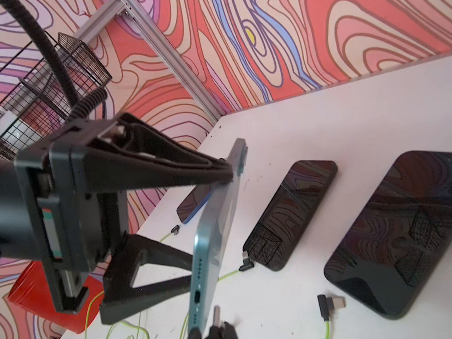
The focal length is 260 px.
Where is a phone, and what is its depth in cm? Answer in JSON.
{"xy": [390, 249], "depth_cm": 22.1}
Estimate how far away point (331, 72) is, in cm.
47.7
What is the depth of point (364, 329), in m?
0.20
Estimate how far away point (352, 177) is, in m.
0.30
